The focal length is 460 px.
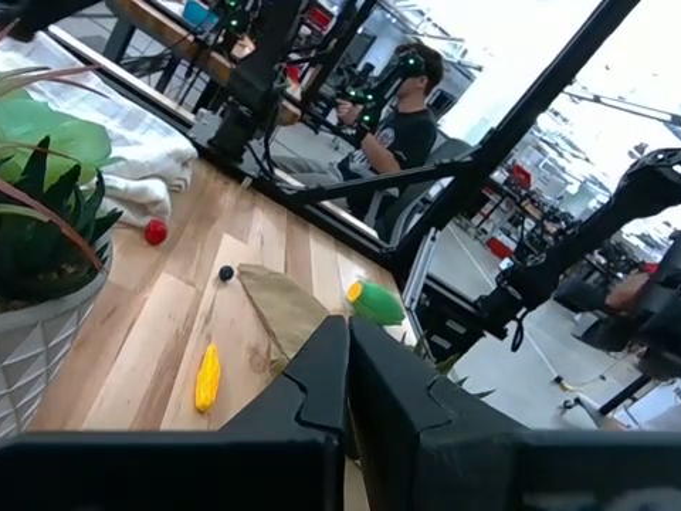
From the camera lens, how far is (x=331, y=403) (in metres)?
0.065

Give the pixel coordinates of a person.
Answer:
(402, 121)

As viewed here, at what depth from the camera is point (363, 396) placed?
0.085 meters

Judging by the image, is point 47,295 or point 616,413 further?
point 616,413

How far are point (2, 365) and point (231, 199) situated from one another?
0.533 meters

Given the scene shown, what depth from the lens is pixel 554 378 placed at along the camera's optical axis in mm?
3682

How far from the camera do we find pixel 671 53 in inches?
134.55

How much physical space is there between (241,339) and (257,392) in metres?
0.059

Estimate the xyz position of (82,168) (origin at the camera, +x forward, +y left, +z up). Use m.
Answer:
(0.159, 0.092, 0.031)

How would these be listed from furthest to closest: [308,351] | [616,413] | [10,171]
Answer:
[616,413] > [10,171] > [308,351]

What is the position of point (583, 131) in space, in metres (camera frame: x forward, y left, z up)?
(4.102, -2.103, 1.076)

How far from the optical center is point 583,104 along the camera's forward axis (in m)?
4.080

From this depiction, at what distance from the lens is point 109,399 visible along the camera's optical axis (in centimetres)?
29.0

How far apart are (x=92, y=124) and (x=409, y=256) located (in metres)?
0.669

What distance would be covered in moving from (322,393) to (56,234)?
0.392 feet

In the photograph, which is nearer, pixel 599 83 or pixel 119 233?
pixel 119 233

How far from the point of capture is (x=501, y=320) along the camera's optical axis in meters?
0.907

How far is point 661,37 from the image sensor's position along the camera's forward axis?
3.424 m
